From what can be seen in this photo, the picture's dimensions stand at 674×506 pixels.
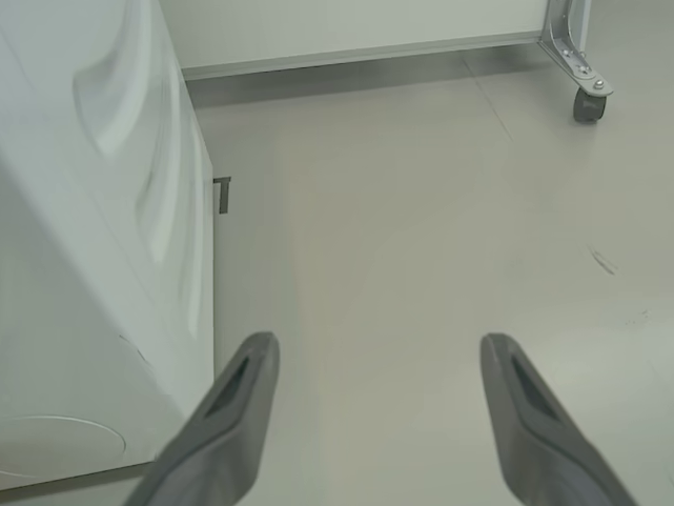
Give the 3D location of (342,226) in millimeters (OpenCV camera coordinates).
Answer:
(6, -33, 681)

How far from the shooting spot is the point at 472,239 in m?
0.644

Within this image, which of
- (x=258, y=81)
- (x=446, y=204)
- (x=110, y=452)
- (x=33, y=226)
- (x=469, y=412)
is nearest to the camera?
(x=33, y=226)

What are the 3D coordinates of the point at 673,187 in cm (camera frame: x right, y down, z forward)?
(44.9, -8.8, 68.9)

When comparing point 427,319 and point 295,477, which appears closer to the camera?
point 295,477

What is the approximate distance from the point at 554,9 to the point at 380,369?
67.3 cm

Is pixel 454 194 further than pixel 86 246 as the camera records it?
Yes

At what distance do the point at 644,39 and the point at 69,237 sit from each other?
1116 millimetres

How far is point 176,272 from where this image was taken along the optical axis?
430 millimetres

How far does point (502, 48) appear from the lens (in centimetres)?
102.8

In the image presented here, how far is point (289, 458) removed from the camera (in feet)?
1.466

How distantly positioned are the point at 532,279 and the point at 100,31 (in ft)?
1.544

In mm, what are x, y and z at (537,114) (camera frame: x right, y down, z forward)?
(316, -217, 845)

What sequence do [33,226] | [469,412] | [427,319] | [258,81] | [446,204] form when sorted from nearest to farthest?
[33,226]
[469,412]
[427,319]
[446,204]
[258,81]

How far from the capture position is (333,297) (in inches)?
23.19

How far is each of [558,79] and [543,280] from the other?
495 millimetres

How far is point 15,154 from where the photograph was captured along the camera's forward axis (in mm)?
230

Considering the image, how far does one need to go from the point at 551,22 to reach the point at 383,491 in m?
0.784

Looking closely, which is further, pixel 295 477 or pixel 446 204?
pixel 446 204

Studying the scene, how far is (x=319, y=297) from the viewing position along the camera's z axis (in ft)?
1.938

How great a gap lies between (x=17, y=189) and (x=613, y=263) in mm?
586

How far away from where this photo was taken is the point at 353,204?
2.338 ft

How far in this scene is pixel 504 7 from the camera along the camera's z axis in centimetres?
84.8
